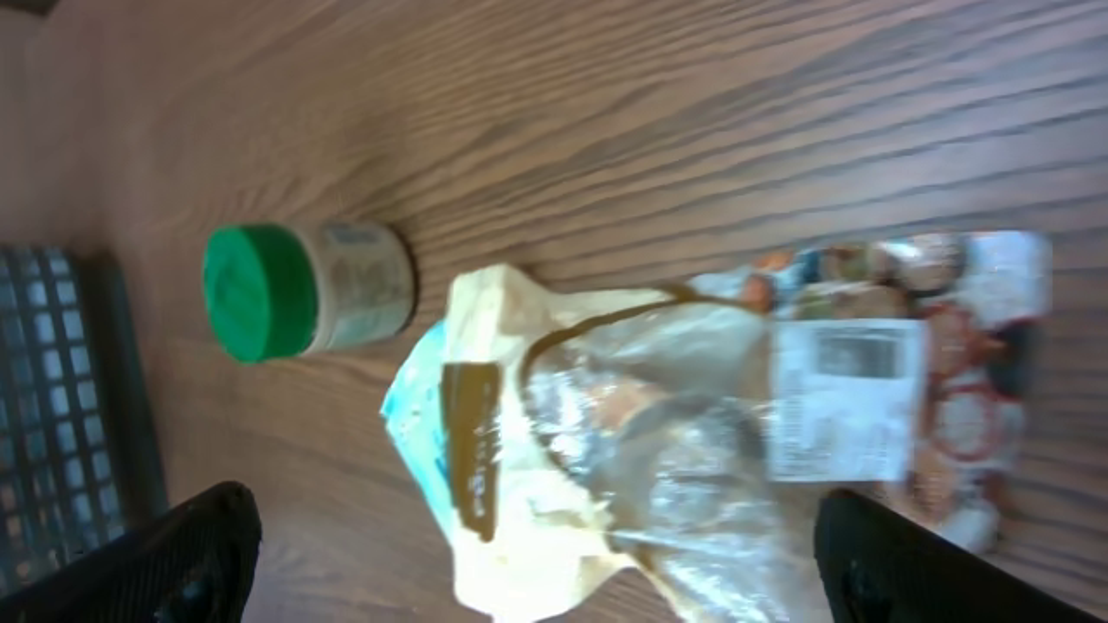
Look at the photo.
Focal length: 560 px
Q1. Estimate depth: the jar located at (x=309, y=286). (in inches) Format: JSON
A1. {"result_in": 10}

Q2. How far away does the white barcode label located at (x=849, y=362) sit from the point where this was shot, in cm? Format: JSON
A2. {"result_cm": 18}

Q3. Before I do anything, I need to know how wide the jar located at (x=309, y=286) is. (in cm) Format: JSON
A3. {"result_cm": 6}

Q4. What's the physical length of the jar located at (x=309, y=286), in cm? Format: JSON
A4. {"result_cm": 10}

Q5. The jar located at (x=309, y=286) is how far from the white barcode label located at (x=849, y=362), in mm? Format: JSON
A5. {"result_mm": 221}

